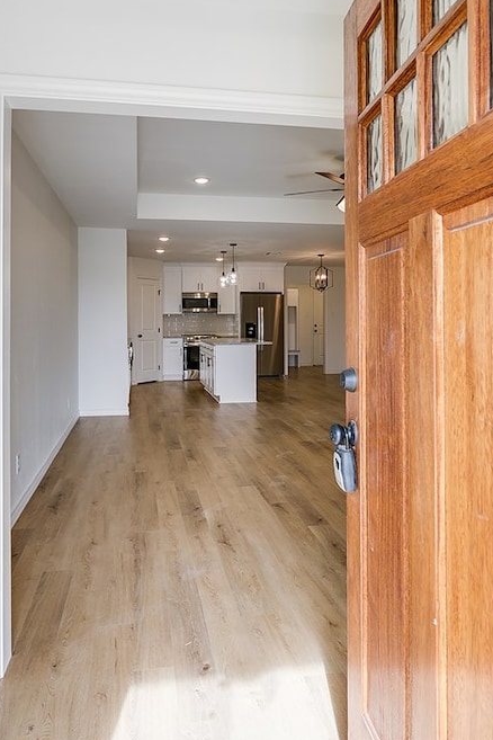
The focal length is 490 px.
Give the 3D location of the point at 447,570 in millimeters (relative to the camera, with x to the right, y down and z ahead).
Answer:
(344, 339, 900)

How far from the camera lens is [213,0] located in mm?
1668

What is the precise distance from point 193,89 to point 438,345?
4.83 ft

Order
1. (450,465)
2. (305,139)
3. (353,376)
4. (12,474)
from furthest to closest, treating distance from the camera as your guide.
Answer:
(305,139) > (12,474) > (353,376) > (450,465)

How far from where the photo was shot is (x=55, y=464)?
429 centimetres

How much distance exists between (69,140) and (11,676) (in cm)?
279

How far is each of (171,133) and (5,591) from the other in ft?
10.2

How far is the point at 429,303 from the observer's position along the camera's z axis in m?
0.90

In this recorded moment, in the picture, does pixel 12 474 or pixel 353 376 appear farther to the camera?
pixel 12 474

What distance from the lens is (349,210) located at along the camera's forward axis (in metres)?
1.35

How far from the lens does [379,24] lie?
110 cm

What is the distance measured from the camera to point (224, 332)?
34.1 feet

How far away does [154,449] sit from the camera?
4.84 meters

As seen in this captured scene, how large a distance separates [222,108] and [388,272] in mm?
1154

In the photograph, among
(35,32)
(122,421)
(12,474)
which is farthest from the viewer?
(122,421)

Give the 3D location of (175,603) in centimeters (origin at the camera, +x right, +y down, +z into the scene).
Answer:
(-33, 105, 232)

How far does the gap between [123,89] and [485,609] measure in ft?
6.18

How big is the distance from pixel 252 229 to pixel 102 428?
3063 mm

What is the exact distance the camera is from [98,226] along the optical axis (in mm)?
5937

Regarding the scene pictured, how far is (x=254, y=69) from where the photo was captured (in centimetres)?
181

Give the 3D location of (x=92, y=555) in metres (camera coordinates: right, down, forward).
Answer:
(-0.84, 1.00, 2.73)

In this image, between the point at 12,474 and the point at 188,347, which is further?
the point at 188,347

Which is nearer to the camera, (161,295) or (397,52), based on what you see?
(397,52)
